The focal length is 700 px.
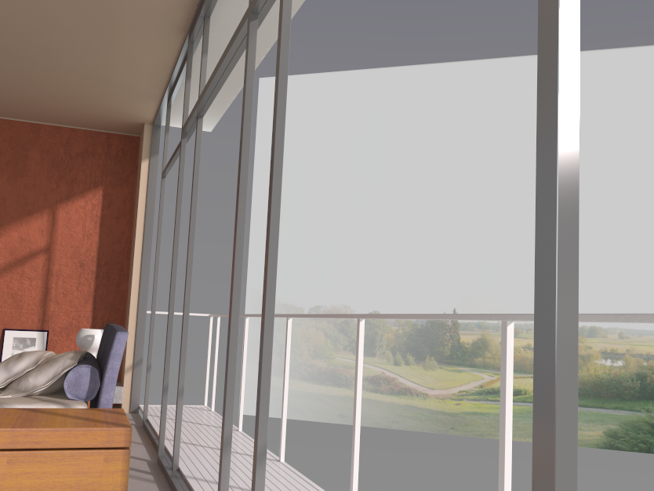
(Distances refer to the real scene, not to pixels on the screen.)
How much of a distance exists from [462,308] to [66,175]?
17098 mm

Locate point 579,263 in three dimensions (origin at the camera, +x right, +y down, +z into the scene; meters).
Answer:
(8.03, 0.56, 21.98)

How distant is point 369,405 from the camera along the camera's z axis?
78.0 feet

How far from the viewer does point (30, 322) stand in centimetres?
771

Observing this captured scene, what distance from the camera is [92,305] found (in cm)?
794

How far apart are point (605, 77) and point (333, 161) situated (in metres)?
9.57

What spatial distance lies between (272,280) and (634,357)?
21.1 meters

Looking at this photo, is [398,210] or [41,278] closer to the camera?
[41,278]

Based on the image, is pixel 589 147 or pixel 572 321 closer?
pixel 572 321

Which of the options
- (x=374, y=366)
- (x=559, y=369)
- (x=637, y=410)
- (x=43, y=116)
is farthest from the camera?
(x=374, y=366)

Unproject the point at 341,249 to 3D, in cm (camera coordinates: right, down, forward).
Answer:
(52, 13, 2482)

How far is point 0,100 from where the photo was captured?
7202 millimetres

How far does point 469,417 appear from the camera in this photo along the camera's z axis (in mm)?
22562

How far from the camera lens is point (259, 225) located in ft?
85.5

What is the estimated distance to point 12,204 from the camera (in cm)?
776

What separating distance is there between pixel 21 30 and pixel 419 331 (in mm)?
19458

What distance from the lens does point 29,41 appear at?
559 centimetres

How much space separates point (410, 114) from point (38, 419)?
22.6m

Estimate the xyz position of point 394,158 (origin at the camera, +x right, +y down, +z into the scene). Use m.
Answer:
(2.37, -3.09, 24.55)

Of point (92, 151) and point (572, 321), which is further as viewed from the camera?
point (92, 151)

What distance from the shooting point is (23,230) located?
306 inches

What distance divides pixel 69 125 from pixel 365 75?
18475 millimetres

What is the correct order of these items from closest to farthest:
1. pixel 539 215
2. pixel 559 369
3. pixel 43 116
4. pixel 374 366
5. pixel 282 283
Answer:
1. pixel 559 369
2. pixel 539 215
3. pixel 43 116
4. pixel 374 366
5. pixel 282 283
